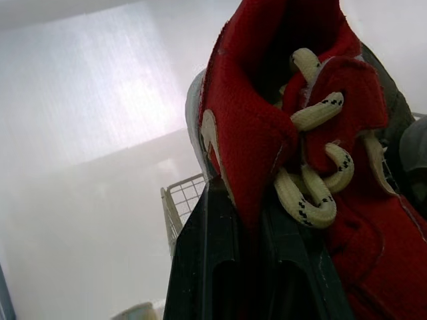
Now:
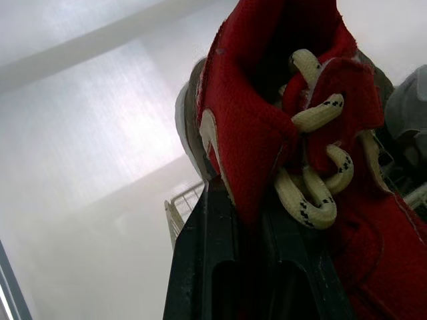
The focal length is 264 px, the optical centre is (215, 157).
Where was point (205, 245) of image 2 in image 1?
on the gripper
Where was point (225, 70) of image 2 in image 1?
on the gripper
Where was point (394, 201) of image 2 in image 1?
on the gripper
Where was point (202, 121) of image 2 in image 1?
on the gripper
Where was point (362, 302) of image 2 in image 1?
on the gripper
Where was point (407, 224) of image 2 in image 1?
on the gripper
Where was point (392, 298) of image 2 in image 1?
on the gripper
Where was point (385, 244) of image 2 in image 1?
on the gripper
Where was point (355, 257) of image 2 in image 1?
on the gripper
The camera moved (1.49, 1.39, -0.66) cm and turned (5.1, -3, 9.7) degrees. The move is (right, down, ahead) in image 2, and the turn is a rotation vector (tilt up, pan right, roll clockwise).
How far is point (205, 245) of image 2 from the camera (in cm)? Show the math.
In image 1: it moves with the camera, so can't triangulate
Estimated depth ≈ 6.0 cm
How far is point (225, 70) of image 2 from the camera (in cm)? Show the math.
In image 1: it moves with the camera, so can't triangulate
Estimated depth ≈ 7.3 cm
